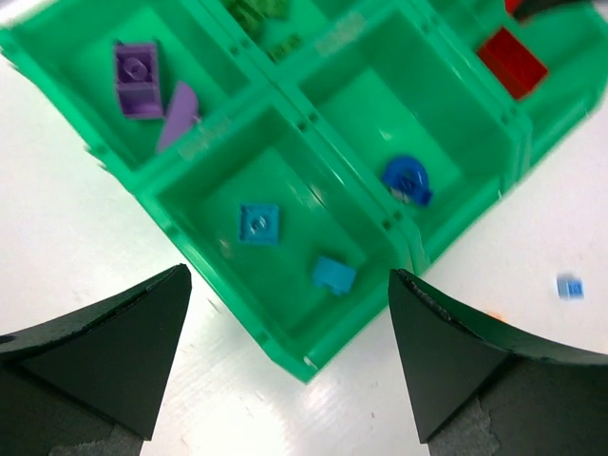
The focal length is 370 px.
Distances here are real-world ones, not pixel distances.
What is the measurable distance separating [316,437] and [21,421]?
0.953 ft

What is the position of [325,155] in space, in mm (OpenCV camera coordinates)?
(15, -51, 255)

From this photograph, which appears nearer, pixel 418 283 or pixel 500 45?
pixel 418 283

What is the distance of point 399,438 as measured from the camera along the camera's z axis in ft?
1.041

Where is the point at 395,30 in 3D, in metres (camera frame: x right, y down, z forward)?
(0.073, -0.156, 0.289)

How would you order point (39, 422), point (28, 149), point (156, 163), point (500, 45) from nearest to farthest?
point (39, 422), point (156, 163), point (28, 149), point (500, 45)

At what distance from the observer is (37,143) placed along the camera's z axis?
1.017 feet

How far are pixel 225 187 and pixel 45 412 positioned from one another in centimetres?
26.4

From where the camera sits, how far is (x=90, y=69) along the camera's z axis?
1.044ft

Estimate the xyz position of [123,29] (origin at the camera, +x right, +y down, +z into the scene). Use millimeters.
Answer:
(-159, -177, 324)

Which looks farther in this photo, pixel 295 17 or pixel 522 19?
pixel 295 17

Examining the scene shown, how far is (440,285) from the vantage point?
336 mm

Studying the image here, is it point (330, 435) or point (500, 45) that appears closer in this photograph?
point (330, 435)

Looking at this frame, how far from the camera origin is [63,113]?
23.9 cm

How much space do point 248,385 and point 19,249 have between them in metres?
0.218

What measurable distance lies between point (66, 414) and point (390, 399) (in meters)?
0.297

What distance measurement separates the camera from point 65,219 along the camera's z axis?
306 mm

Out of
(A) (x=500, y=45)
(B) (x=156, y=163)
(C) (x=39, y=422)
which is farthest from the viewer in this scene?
(A) (x=500, y=45)

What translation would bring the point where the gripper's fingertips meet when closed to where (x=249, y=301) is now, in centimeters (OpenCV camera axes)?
(-3.2, 3.3, 11.5)

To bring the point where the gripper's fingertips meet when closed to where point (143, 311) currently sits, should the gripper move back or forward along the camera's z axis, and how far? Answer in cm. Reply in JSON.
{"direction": "back", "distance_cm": 4.2}

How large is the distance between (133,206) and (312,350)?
0.189m

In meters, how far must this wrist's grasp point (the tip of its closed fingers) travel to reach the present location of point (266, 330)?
0.103

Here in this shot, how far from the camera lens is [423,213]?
33.5 centimetres

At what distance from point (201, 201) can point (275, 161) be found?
0.240 ft

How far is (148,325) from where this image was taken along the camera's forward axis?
110 millimetres

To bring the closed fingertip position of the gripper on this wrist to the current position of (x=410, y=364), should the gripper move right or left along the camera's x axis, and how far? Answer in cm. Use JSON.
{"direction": "right", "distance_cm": 4.1}

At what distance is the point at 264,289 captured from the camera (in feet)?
1.037
